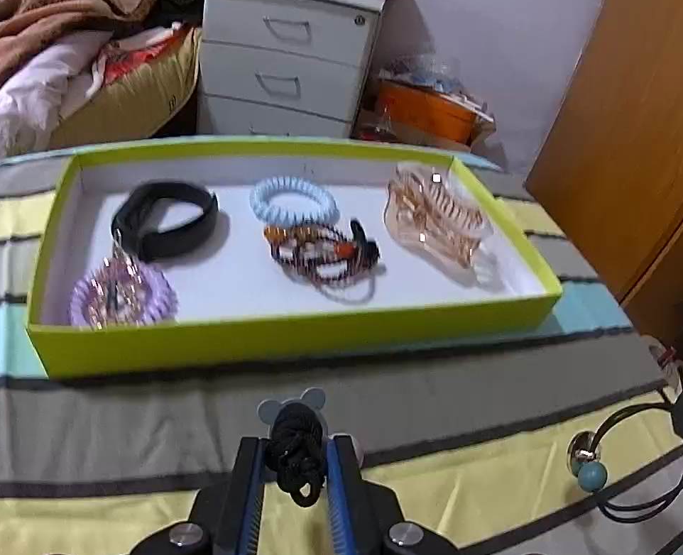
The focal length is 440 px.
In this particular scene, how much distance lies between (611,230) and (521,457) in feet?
2.785

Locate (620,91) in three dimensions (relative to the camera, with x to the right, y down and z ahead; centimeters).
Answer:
(70.1, -48.6, 85.9)

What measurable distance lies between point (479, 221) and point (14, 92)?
629mm

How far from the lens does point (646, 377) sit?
0.259 meters

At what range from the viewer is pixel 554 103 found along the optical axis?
1284mm

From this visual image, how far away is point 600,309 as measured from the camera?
30.0cm

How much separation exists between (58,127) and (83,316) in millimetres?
597

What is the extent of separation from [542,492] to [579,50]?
1469 millimetres

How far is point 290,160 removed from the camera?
297 millimetres

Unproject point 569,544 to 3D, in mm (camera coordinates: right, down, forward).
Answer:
(114, 121, 160)

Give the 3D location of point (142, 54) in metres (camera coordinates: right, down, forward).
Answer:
(-0.414, -0.508, 0.799)

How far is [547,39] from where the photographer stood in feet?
3.778

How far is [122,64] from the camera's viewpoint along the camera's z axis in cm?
74.8

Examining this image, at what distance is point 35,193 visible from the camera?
0.804 feet

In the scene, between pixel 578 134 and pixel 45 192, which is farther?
pixel 578 134

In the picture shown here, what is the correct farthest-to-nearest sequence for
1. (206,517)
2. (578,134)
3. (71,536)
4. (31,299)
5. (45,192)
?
(578,134) > (45,192) > (31,299) > (71,536) > (206,517)

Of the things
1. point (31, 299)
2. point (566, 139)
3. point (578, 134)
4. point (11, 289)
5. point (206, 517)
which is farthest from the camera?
point (566, 139)

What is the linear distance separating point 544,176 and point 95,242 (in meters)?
1.391

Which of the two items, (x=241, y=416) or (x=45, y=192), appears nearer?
(x=241, y=416)

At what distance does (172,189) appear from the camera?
25.5 centimetres

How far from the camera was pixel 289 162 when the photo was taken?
11.69 inches

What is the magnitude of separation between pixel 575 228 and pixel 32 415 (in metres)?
1.163

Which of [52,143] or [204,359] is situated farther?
[52,143]
